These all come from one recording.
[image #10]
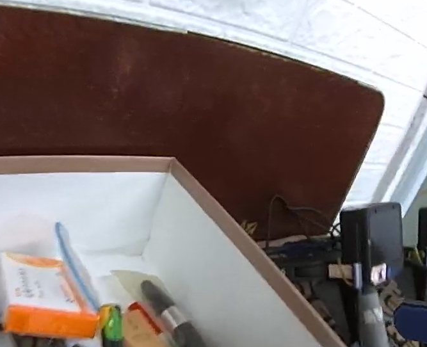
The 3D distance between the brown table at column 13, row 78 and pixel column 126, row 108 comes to one hundred five millimetres.
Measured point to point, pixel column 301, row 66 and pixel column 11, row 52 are three hundred five millimetres apart.
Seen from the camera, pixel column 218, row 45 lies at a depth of four hundred twenty-eight millimetres.
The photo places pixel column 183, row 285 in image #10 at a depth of four hundred thirty-three millimetres.
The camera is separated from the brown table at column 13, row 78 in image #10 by three hundred twenty-nine millimetres.
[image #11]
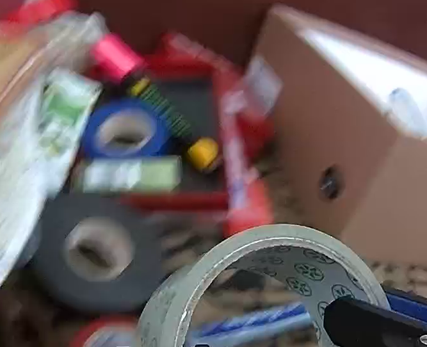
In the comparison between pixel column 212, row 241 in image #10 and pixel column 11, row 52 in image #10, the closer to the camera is pixel column 11, row 52 in image #10.
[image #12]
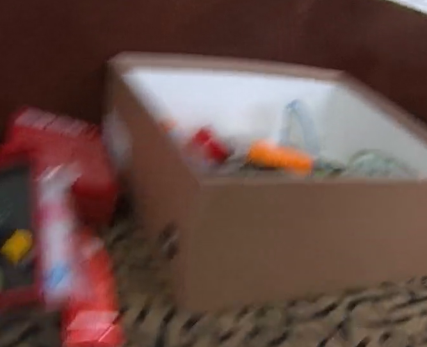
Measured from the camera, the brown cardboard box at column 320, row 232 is three hundred forty-two millimetres away.
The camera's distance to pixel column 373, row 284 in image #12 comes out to four hundred sixteen millimetres.
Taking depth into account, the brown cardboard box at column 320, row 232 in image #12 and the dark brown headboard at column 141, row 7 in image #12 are two hundred ninety-nine millimetres apart.
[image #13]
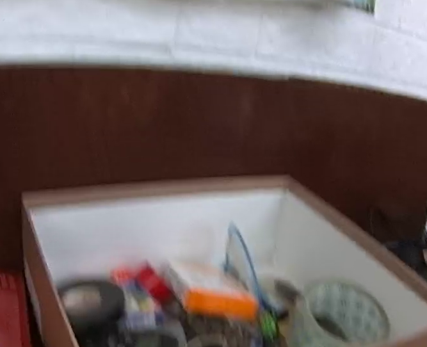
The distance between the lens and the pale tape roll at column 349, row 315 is four hundred fifty millimetres.
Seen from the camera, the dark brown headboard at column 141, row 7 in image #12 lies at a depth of four hundred eighty-two millimetres.
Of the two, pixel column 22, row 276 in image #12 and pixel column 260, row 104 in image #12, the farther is pixel column 260, row 104 in image #12.
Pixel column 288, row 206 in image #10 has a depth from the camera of six hundred nineteen millimetres.
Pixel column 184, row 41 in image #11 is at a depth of five hundred one millimetres.
